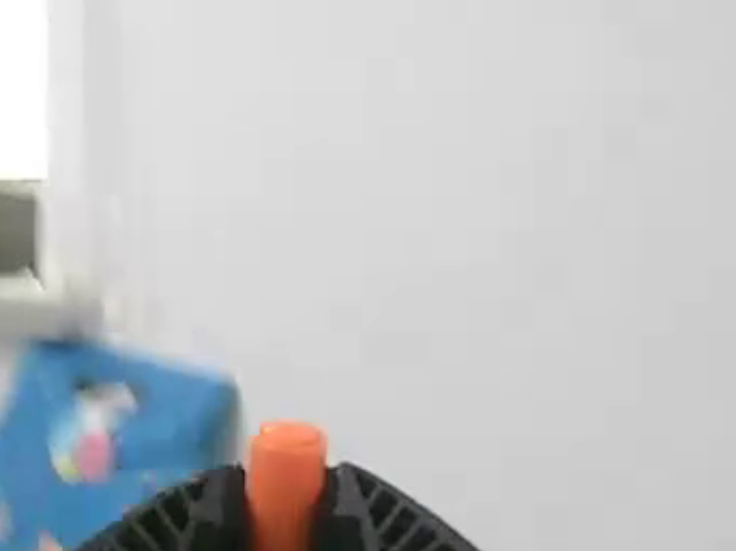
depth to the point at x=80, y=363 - 697 mm
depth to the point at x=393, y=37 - 579 mm
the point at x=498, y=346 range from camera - 549 mm
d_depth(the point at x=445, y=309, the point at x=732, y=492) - 80 mm
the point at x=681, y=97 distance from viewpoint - 495 mm
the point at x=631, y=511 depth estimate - 513 mm
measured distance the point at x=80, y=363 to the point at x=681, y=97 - 446 mm
